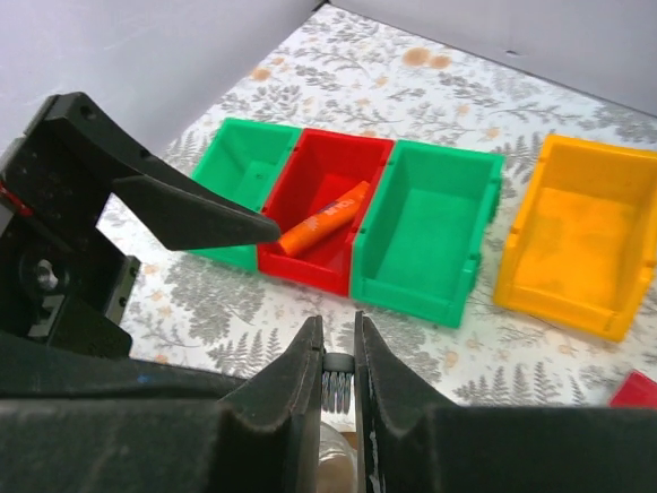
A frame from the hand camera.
[INFO] the yellow bin maximum length: 181 mm
